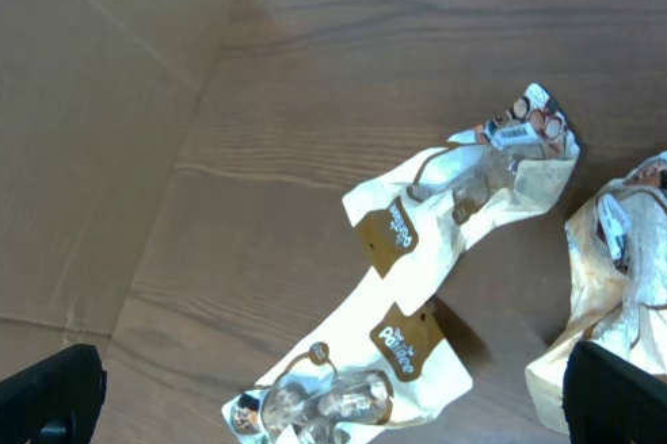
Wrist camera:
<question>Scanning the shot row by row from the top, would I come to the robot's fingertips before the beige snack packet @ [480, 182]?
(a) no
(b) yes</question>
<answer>a</answer>
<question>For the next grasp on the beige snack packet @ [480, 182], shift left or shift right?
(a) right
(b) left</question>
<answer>a</answer>
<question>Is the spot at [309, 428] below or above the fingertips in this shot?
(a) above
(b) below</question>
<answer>b</answer>
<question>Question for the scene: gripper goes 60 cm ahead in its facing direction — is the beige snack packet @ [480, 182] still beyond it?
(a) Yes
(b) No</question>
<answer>b</answer>
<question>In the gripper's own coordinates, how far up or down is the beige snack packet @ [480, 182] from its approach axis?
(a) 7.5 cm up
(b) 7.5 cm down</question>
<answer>b</answer>
